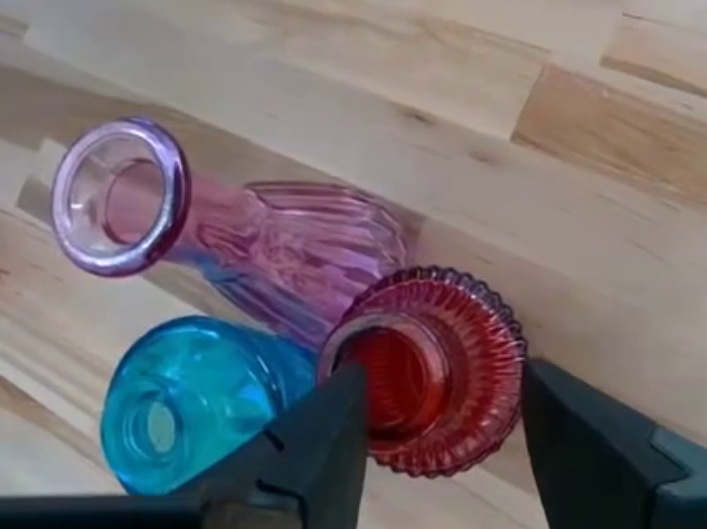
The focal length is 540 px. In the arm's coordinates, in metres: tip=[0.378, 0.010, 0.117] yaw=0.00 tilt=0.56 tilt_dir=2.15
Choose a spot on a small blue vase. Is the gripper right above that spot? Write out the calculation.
Small blue vase: pixel (212, 375)
Spot straight below the gripper: (518, 362)
Offset right in the image: about -0.086 m
Offset up in the image: about -0.002 m
Image right, in the arm's axes = (cos(yaw), sin(yaw)) = (cos(0.00), sin(0.00)) = (1.000, 0.000)
Image up, in the arm's axes = (-sin(yaw), cos(yaw)) = (0.000, 1.000)
Move = offset right * image right + offset up * image up = -0.086 * (1.000, 0.000) + (-0.002) * (0.000, 1.000) = (-0.086, -0.002) m
Goal = tip + move = (0.378, 0.010) + (-0.086, -0.002) = (0.292, 0.008) m
Distance to move = sqrt((-0.086)^2 + (-0.002)^2) = 0.086 m
Lined up (within 0.02 m)? 0.086 >= 0.02, so no
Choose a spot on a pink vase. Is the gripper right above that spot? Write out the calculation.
Pink vase: pixel (120, 197)
Spot straight below the gripper: (518, 362)
Offset right in the image: about -0.068 m
Offset up in the image: about 0.039 m
Image right, in the arm's axes = (cos(yaw), sin(yaw)) = (cos(0.00), sin(0.00)) = (1.000, 0.000)
Image up, in the arm's axes = (-sin(yaw), cos(yaw)) = (0.000, 1.000)
Move = offset right * image right + offset up * image up = -0.068 * (1.000, 0.000) + 0.039 * (0.000, 1.000) = (-0.068, 0.039) m
Goal = tip + move = (0.378, 0.010) + (-0.068, 0.039) = (0.310, 0.049) m
Distance to move = sqrt((-0.068)^2 + 0.039^2) = 0.078 m
Lined up (within 0.02 m)? 0.078 >= 0.02, so no
